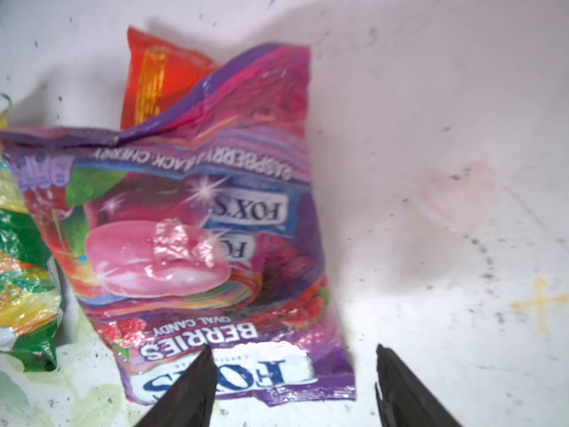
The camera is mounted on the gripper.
Tell me the depth offset from the spot at pixel (x=451, y=391) to the spot at pixel (x=14, y=106). A rough figure will do. Answer in a sentence.
That's about 3 centimeters.
From this vantage point, how far off is the spot at pixel (x=96, y=162)? A rough figure will do. Tell me briefly.
Roughly 9 centimeters from the viewpoint.
Let me know the depth of the spot at pixel (x=406, y=222). A rough figure will do. Tell me briefly.
Estimated at 12 centimeters.
Determine whether the spot at pixel (x=189, y=221) or the spot at pixel (x=461, y=82) is closer to the camera. Answer in a sentence.
The spot at pixel (x=189, y=221) is in front.
What's the depth of the spot at pixel (x=503, y=349) in this frame? A rough figure will do. Answer in a sentence.
The spot at pixel (x=503, y=349) sits about 11 centimeters away.
what's the real distance the spot at pixel (x=96, y=162) to the spot at pixel (x=406, y=222)
A rough figure will do. Tell me briefly.
Best guess: 13 centimeters.
Tell me the distance between the spot at pixel (x=189, y=221) and the spot at pixel (x=461, y=82). A rough figure will do. Tell me briefly.
13 centimeters
